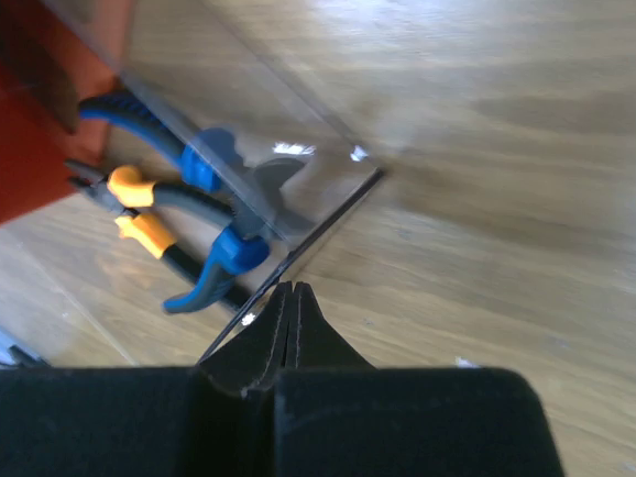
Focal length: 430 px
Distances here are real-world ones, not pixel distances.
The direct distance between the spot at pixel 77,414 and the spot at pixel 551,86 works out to 13.7 cm.
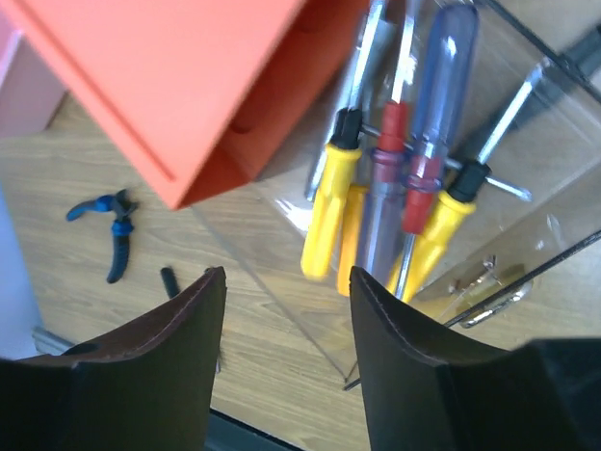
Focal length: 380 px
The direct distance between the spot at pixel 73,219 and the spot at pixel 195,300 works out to 50.3 cm.
